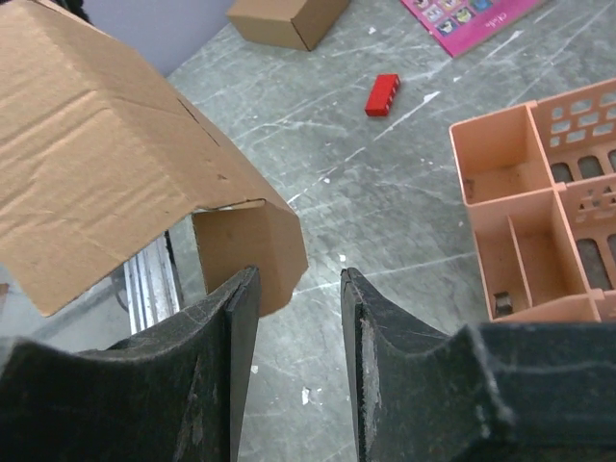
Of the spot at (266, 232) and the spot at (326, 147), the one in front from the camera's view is the spot at (266, 232).
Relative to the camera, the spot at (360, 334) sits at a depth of 4 inches.
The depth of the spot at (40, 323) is 26 inches.
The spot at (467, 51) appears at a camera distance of 18 inches.
